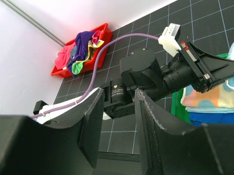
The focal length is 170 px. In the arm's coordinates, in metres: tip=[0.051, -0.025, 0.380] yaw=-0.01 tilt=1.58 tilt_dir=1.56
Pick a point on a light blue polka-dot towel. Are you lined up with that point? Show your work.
Light blue polka-dot towel: pixel (224, 95)
Spot straight below the gripper: (223, 165)
Error right in the image: about 0.063 m
Error up in the image: about 0.136 m
Image right, in the arm's axes = (cos(yaw), sin(yaw)) = (cos(-0.01), sin(-0.01)) = (1.000, -0.010)
Image up, in the arm's axes = (-sin(yaw), cos(yaw)) = (0.010, 1.000)
Move = error right * image right + error up * image up = 0.063 * (1.000, -0.010) + 0.136 * (0.010, 1.000) = (0.064, 0.135) m
New position = tip + move = (0.051, -0.025) + (0.064, 0.135) = (0.115, 0.110) m
Length of the move = sqrt(0.064^2 + 0.135^2) = 0.149 m
Lined up (within 0.02 m)? 0.149 >= 0.02, so no
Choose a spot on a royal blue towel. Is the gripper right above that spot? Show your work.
Royal blue towel: pixel (224, 117)
Spot straight below the gripper: (223, 165)
Error right in the image: about 0.042 m
Error up in the image: about 0.093 m
Image right, in the arm's axes = (cos(yaw), sin(yaw)) = (cos(-0.01), sin(-0.01)) = (1.000, -0.010)
Image up, in the arm's axes = (-sin(yaw), cos(yaw)) = (0.010, 1.000)
Move = error right * image right + error up * image up = 0.042 * (1.000, -0.010) + 0.093 * (0.010, 1.000) = (0.043, 0.093) m
New position = tip + move = (0.051, -0.025) + (0.043, 0.093) = (0.094, 0.068) m
Length of the move = sqrt(0.043^2 + 0.093^2) = 0.102 m
Lined up (within 0.02 m)? 0.102 >= 0.02, so no
